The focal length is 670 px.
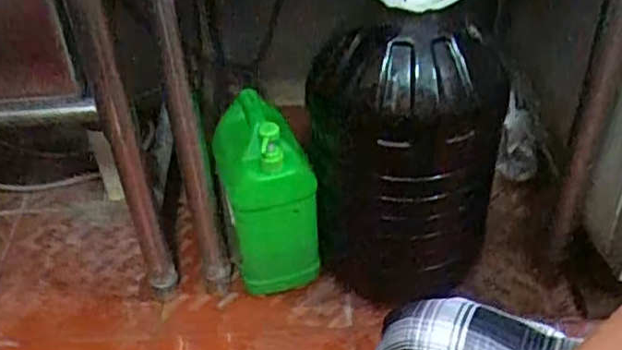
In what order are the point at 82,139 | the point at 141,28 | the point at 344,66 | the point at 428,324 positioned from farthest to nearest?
the point at 82,139 → the point at 344,66 → the point at 141,28 → the point at 428,324

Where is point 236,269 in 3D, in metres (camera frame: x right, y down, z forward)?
(-0.116, 0.147, 1.032)

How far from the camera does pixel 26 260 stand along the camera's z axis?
1.111m

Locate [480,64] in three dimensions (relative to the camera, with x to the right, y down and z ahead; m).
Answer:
(0.210, -0.137, 0.850)

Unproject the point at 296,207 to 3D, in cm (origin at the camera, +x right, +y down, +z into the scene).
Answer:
(-2.1, 4.6, 95.0)

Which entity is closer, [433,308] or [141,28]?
[433,308]

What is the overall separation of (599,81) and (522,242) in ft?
0.976

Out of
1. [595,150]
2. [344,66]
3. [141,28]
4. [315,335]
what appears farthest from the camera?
[315,335]

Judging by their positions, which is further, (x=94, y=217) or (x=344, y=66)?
(x=94, y=217)

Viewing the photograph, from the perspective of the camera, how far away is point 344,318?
1.011 metres

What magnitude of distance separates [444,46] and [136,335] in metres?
0.630

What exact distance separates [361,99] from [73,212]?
0.602m

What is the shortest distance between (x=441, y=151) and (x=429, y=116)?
0.102m

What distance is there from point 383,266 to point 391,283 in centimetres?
4.1

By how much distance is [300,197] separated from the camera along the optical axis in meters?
0.941

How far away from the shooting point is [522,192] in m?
1.105

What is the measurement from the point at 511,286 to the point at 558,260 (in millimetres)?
78

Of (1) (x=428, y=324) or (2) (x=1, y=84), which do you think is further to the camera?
(2) (x=1, y=84)

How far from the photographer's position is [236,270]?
103.2cm

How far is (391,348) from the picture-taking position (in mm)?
463

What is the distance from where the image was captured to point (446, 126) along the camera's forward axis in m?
0.886

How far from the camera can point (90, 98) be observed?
0.786m

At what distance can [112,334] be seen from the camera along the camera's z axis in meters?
1.024
